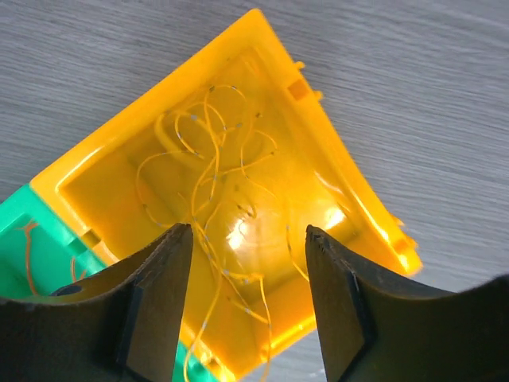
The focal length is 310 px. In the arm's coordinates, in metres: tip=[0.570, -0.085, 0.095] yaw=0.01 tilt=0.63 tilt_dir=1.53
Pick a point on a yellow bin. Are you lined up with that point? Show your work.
Yellow bin: at (231, 149)
Going straight down, the gripper lands at: (245, 194)
Error right in the image ≈ -0.009 m
Error up in the image ≈ 0.031 m
Image right, in the arm's axes = (cos(yaw), sin(yaw)) = (cos(0.01), sin(0.01)) = (1.000, 0.010)
Image up, in the arm's axes = (-sin(yaw), cos(yaw)) = (-0.010, 1.000)
Move = error right * image right + error up * image up = -0.009 * (1.000, 0.010) + 0.031 * (-0.010, 1.000) = (-0.009, 0.031) m
Target = tip + move = (0.570, -0.085) + (-0.009, 0.031) = (0.561, -0.054) m
Length of the move = sqrt((-0.009)^2 + 0.031^2) = 0.032 m
Lined up (within 0.02 m)? 0.032 >= 0.02, so no
